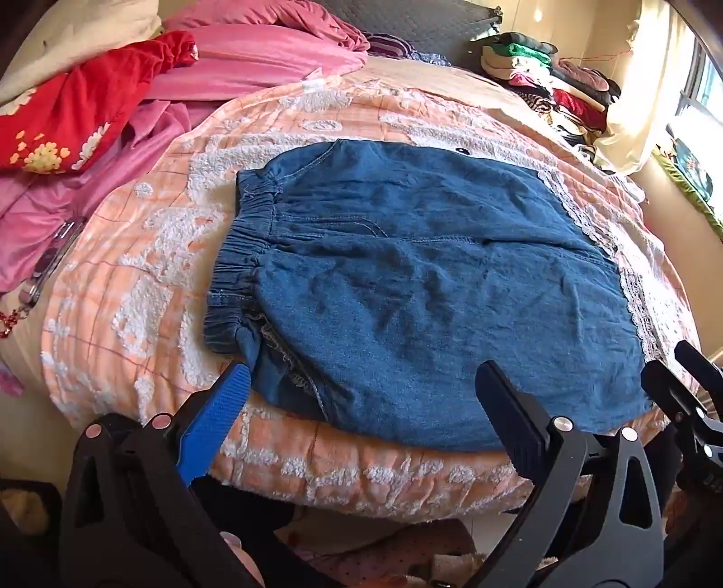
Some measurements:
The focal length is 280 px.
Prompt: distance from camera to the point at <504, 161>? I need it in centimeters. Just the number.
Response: 40.3

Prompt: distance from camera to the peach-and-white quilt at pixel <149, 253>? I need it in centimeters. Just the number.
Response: 20.9

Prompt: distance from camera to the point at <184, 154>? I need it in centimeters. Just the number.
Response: 31.3

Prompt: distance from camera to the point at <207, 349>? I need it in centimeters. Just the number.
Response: 17.3

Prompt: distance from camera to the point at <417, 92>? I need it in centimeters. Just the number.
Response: 62.3

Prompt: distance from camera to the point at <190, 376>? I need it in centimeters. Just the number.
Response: 16.4

